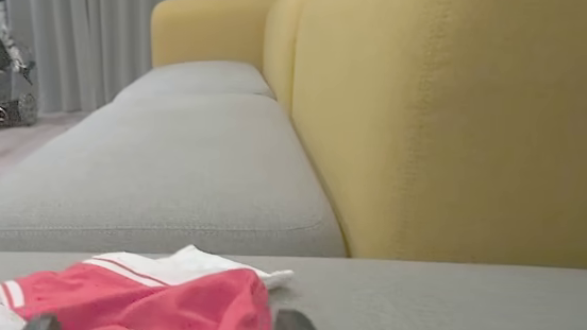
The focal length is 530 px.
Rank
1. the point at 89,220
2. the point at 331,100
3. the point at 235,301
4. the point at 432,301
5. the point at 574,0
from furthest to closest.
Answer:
1. the point at 331,100
2. the point at 89,220
3. the point at 574,0
4. the point at 432,301
5. the point at 235,301

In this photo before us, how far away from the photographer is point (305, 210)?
702mm

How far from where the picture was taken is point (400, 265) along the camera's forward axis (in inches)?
18.66

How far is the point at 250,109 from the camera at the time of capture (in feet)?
4.389

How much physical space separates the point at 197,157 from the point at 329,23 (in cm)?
40.1

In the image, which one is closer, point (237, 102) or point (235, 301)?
point (235, 301)

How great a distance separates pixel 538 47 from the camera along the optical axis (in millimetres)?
567

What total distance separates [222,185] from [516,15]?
36.3cm

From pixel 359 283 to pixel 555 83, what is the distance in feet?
0.951

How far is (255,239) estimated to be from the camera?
64.6 cm

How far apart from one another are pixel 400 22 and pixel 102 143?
0.526 m

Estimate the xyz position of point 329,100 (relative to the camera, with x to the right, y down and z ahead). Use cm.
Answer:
(5.5, -10.5, 98.2)

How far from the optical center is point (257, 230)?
25.63 inches

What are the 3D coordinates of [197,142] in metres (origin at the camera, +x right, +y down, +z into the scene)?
(-0.165, -0.041, 0.932)

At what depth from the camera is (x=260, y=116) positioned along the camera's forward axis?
126.2 cm

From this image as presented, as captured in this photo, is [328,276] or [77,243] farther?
[77,243]

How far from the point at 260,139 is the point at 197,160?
204mm

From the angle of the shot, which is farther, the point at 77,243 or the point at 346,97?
the point at 346,97

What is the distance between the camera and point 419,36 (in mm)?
591

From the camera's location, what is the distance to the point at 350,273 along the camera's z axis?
44.0 cm

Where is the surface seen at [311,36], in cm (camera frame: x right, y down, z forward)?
(3.0, -28.2, 132.1)

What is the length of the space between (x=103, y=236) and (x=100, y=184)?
0.111 meters

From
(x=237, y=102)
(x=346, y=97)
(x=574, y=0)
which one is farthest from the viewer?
(x=237, y=102)
